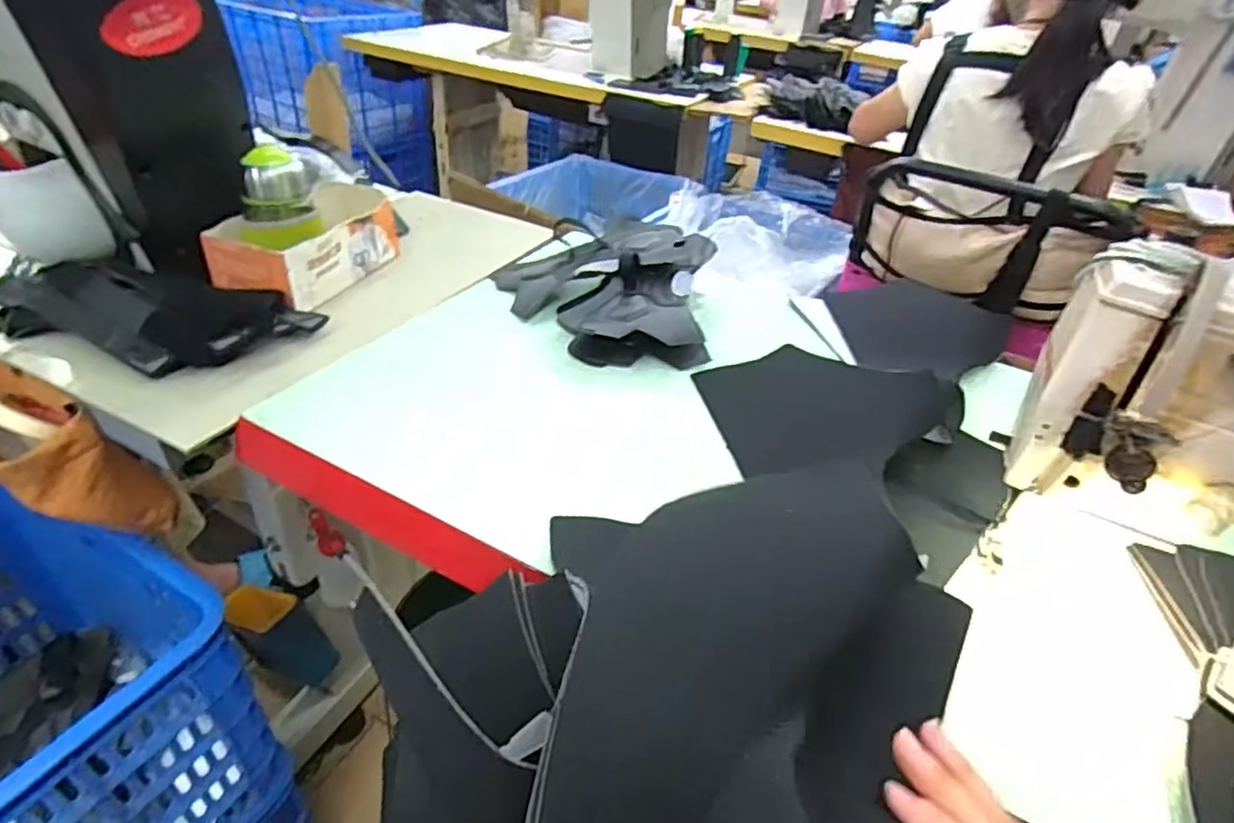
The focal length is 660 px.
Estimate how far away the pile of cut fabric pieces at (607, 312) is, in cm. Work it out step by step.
Opposite edges: (490, 277), (692, 277)
True size ≈ 22.9 cm
Size in the image = 692 − 490 = 202 px
Distance from the camera = focal length × true size ÷ size in the image = 660 × 22.9 ÷ 202 = 74.8 cm
